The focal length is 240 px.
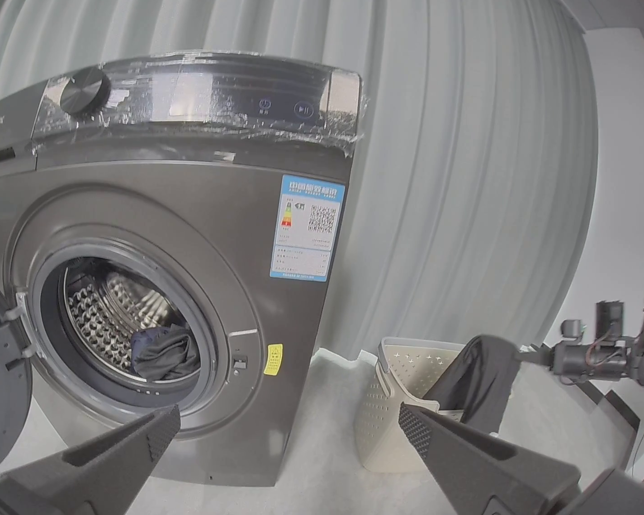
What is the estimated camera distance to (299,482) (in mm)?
463

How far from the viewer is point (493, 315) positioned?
3.916 feet

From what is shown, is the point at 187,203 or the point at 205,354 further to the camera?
the point at 205,354

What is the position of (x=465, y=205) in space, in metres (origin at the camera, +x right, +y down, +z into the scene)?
(0.625, -0.234, 0.962)

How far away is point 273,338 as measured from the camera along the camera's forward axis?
286 mm

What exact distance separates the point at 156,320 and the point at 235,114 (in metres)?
0.595

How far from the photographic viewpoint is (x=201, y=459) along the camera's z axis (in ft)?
1.100

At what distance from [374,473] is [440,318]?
0.805 metres

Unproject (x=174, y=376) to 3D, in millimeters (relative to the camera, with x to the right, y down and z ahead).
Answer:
(-282, 228, 362)

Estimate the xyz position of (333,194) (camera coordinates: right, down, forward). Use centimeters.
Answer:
(1.3, -6.8, 25.2)

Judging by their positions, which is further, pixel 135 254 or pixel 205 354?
pixel 205 354

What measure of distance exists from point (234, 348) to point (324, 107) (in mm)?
307

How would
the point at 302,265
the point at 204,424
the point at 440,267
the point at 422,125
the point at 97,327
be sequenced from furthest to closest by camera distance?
the point at 440,267 → the point at 422,125 → the point at 97,327 → the point at 204,424 → the point at 302,265

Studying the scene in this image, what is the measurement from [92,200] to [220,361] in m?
0.268

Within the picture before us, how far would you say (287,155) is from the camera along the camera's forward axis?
0.229m

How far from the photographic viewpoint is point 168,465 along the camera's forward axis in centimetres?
32.8

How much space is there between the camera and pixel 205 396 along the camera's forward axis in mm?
296

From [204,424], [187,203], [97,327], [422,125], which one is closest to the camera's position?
[187,203]

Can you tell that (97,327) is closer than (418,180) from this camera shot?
Yes

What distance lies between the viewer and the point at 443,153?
2.820 feet

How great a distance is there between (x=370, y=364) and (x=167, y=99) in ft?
3.870

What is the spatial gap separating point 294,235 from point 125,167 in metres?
0.198

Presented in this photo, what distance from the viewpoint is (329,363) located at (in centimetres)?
101.6
